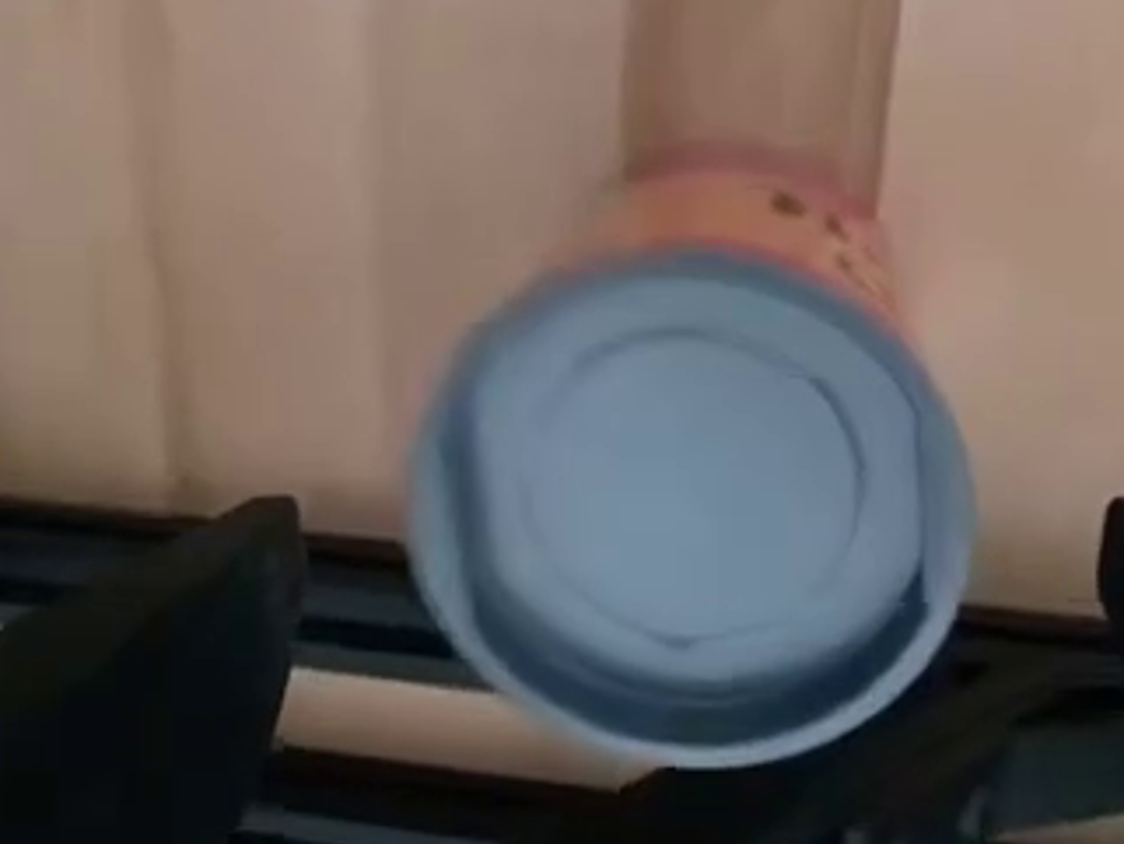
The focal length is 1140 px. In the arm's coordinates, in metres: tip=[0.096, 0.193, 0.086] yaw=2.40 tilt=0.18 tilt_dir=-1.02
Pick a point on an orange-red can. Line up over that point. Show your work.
Orange-red can: pixel (695, 485)
Where the gripper would land: (733, 475)
Offset right in the picture ≈ -0.004 m
Offset up in the picture ≈ -0.001 m
Picture right, in the arm's axes = (cos(yaw), sin(yaw)) = (cos(2.40), sin(2.40)) = (-0.737, 0.675)
Picture up, in the arm's axes = (-sin(yaw), cos(yaw)) = (-0.675, -0.737)
Move = offset right × picture right + offset up × picture up = -0.004 × (-0.737, 0.675) + (-0.001) × (-0.675, -0.737) = (0.004, -0.002) m
New position = tip + move = (0.096, 0.193) + (0.004, -0.002) = (0.100, 0.191) m
Length of the move = √(0.004² + (-0.002)²) = 0.004 m
Lined up before moving (within 0.02 m)? 0.004 < 0.02, so yes
